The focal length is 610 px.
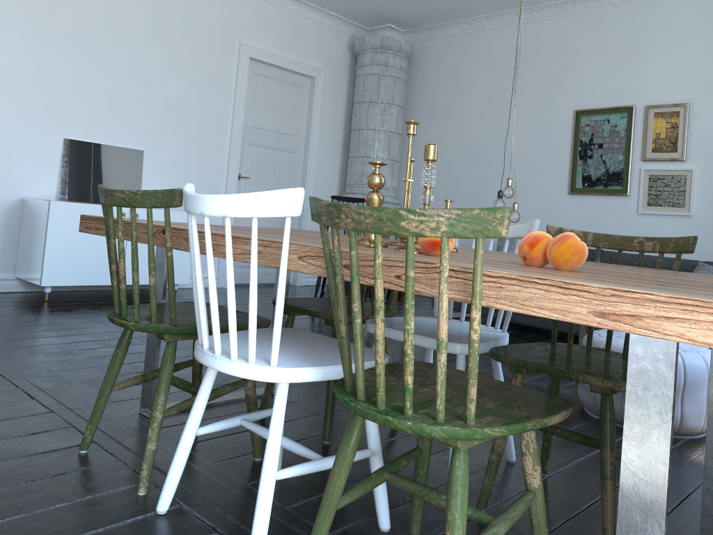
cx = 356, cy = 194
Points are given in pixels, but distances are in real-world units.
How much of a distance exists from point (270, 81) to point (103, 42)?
1.85 meters

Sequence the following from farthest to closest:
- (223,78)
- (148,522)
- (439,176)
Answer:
(439,176) > (223,78) > (148,522)

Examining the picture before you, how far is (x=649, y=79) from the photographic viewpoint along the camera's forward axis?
548 centimetres

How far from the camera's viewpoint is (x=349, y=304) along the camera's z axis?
8.18 ft

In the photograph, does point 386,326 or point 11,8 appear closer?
point 386,326

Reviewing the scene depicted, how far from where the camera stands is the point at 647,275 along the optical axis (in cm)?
149

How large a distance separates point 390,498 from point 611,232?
176 inches

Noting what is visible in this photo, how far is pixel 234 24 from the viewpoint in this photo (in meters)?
6.14

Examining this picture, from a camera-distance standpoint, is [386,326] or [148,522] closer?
[148,522]

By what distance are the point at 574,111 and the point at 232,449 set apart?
16.2ft

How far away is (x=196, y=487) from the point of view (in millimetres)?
1704

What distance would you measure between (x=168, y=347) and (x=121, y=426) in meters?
0.58

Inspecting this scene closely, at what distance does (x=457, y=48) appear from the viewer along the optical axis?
6946 millimetres

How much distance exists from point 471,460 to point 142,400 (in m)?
1.21

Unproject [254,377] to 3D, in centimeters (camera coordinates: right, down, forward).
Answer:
(-23, 41, 137)

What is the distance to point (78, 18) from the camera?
5.03 meters

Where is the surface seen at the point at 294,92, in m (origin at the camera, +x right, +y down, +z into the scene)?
(-0.68, -1.13, 6.81)

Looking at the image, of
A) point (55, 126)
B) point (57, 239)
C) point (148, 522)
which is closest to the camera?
point (148, 522)

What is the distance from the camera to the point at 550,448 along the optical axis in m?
1.99

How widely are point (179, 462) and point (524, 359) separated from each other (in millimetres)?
951

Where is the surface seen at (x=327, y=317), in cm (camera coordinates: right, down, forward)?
(-10, 44, 219)

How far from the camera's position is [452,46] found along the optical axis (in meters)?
6.99

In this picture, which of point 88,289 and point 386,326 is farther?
point 88,289
